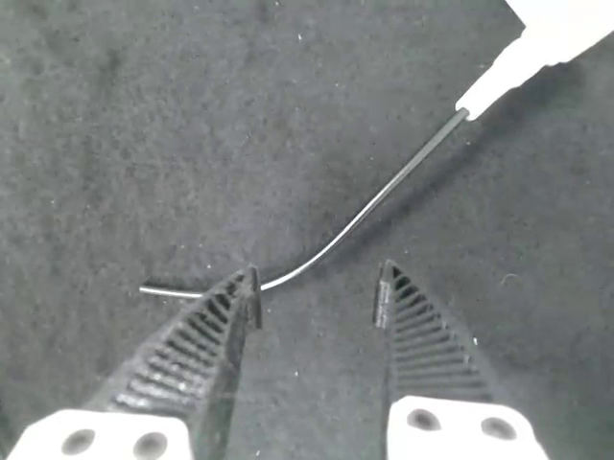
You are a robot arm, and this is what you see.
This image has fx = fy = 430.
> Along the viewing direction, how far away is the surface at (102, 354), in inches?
6.3 inches
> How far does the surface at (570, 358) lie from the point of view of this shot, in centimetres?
14.3 centimetres
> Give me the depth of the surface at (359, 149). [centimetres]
14.9 centimetres
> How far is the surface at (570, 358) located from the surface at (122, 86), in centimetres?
18.0 centimetres
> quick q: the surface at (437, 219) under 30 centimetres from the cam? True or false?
true
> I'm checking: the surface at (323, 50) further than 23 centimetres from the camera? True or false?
false
